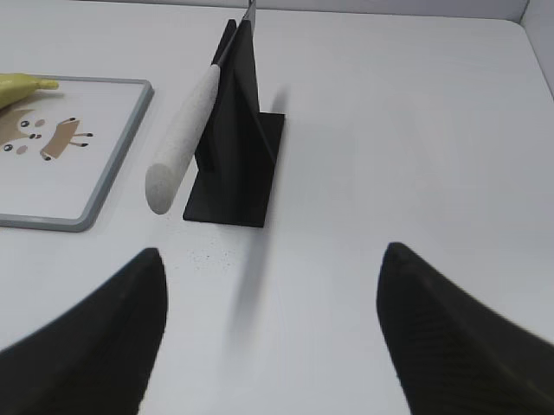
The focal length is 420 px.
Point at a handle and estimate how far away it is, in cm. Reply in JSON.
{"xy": [166, 172], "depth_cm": 24.7}
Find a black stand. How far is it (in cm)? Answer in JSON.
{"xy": [237, 150], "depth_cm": 38.6}
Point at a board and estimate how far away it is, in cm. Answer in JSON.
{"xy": [66, 137], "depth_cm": 47.1}
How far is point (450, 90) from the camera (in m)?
0.504
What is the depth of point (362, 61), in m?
0.545
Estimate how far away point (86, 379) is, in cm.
7.3
